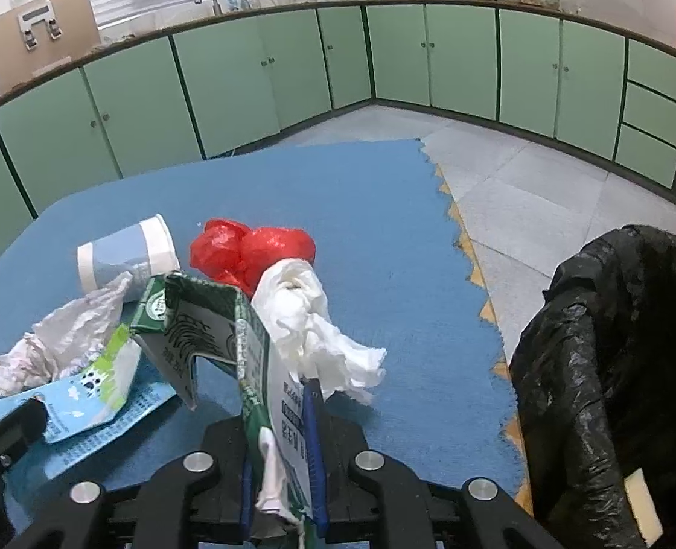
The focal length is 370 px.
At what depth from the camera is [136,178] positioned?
455 millimetres

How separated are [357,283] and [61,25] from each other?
6.128 ft

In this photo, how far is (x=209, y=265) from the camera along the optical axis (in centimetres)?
23.2

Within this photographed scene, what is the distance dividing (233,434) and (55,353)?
18.3cm

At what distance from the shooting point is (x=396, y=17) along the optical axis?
1.937 metres

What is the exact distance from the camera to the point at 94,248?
22.8 cm

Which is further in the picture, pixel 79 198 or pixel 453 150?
pixel 453 150

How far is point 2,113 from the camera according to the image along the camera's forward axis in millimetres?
900

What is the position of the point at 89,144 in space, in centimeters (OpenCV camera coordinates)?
(-103.7, -58.4, 126.1)

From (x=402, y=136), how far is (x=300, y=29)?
854mm

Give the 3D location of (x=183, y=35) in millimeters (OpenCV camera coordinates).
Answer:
(-658, -1127, 1346)

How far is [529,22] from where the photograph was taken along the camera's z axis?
1410mm

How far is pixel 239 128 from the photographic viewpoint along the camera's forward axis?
1.798 meters

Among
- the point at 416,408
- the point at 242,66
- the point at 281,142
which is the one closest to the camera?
the point at 416,408

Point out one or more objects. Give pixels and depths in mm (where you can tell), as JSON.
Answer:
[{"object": "black bin bag", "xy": [644, 367]}, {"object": "flattened green carton", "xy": [263, 367], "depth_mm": 95}]

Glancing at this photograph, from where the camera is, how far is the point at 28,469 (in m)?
0.109

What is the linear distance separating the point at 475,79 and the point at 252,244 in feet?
7.127

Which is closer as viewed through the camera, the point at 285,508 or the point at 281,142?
the point at 285,508
